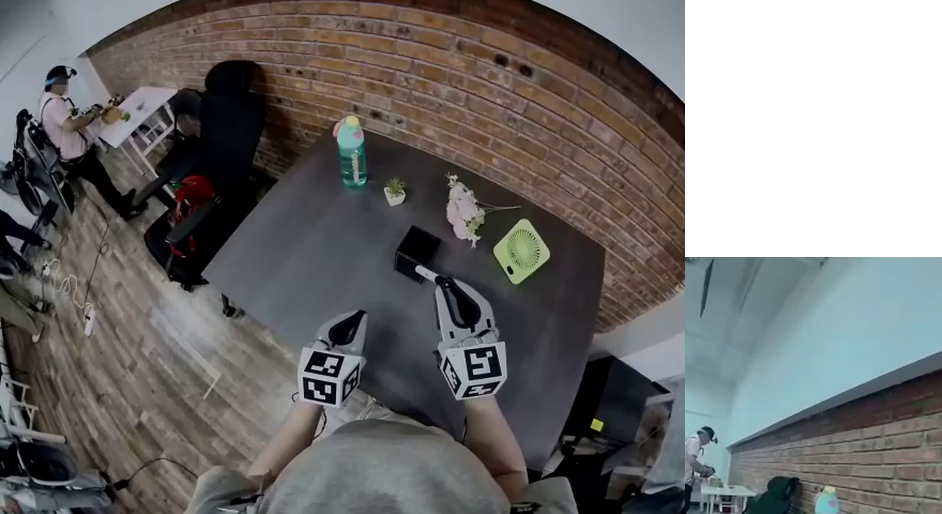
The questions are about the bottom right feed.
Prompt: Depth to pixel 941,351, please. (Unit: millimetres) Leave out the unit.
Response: 518

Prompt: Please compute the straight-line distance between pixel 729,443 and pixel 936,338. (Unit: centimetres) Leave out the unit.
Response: 396.6

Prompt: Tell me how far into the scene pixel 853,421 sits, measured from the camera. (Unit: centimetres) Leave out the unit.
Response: 94.3

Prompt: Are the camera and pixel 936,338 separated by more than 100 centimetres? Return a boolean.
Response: False

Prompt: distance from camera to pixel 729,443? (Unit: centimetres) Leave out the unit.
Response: 359.8

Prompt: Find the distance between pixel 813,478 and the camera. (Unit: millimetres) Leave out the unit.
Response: 1070

